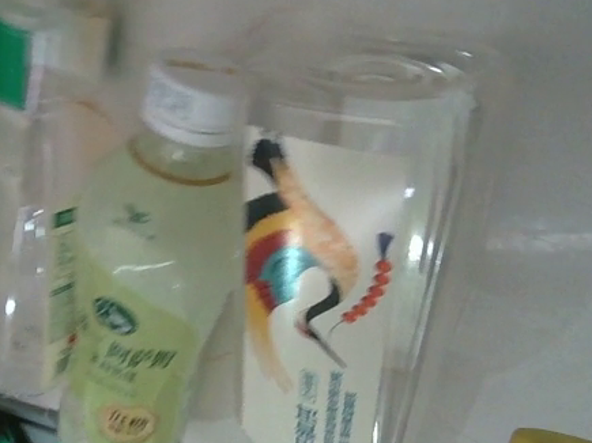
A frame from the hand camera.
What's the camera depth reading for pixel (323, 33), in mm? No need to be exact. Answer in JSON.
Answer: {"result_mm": 170}
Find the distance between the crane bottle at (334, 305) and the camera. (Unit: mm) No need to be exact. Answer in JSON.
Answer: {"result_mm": 128}
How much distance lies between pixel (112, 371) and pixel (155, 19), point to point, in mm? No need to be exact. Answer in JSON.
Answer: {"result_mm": 131}
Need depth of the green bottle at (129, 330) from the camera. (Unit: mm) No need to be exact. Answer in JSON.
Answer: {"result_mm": 177}
